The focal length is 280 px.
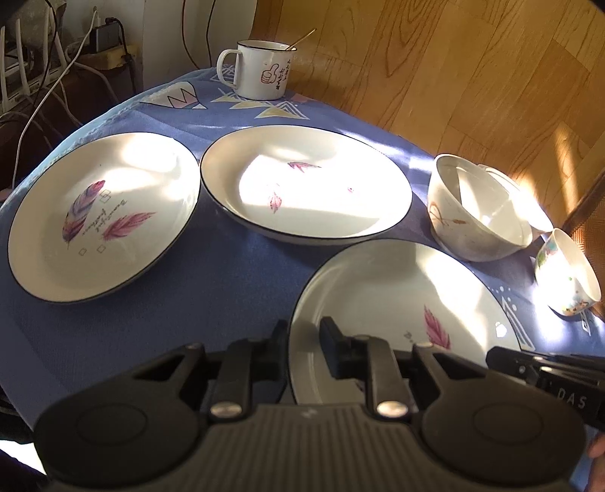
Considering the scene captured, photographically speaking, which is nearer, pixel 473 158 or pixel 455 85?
pixel 455 85

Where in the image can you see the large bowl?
(480, 215)

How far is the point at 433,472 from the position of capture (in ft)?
0.12

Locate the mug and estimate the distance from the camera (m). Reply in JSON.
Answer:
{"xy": [261, 71], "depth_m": 0.344}

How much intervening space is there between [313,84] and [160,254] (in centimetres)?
43.9

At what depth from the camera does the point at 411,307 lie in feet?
0.65

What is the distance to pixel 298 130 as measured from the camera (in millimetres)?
289

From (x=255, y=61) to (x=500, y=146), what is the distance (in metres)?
0.45

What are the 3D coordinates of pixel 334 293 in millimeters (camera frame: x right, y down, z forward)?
(16, 21, 178)

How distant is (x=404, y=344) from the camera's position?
0.18 m

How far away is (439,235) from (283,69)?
0.33m

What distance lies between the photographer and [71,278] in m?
0.15

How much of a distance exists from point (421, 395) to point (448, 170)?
272 millimetres

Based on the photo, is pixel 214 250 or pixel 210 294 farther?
pixel 214 250

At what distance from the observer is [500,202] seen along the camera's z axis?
270 millimetres

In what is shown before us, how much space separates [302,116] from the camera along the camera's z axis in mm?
372

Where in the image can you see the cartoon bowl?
(567, 280)

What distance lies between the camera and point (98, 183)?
20.6cm

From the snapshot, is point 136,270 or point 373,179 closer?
point 136,270

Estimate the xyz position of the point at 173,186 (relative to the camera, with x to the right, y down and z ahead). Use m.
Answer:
(-0.118, -0.064, 0.218)

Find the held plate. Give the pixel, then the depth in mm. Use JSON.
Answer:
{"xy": [397, 295], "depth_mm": 201}
